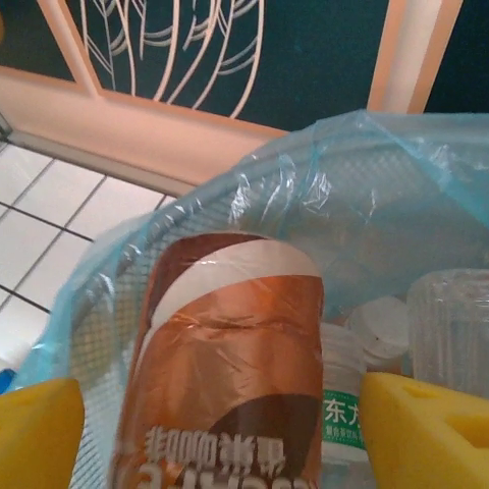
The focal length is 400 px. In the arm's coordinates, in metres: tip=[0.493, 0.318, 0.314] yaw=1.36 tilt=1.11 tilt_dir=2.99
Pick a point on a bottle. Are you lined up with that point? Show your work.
Bottle: pixel (343, 410)
Going straight down, the gripper lands at: (219, 398)
Offset right in the picture ≈ 0.038 m
Offset up in the picture ≈ 0.011 m (measured in the arm's xy plane; from this camera angle, the point appears below the landing spot)
Picture right, in the arm's axes = (cos(yaw), sin(yaw)) = (cos(1.36), sin(1.36)) = (0.209, 0.978)
Picture up, in the arm's axes = (-sin(yaw), cos(yaw)) = (-0.978, 0.209)
Move = offset right * picture right + offset up * picture up = 0.038 * (0.209, 0.978) + 0.011 * (-0.978, 0.209) = (-0.003, 0.039) m
Target = tip + move = (0.493, 0.318) + (-0.003, 0.039) = (0.490, 0.357) m
Length of the move = sqrt((-0.003)^2 + 0.039^2) = 0.039 m
Lined up (within 0.02 m)? 0.039 >= 0.02, so no
